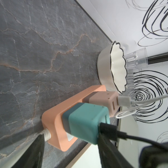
Determine the left-right offset of the teal charger at <83, 123> from the fingertips.

1.4 centimeters right

In a straight line, how far is the orange strip at <51, 123> from the fingertips?

3.2 centimeters

How far ahead of the fingertips, in the direction they point, is the teal charger at <83, 123>?

0.7 centimeters

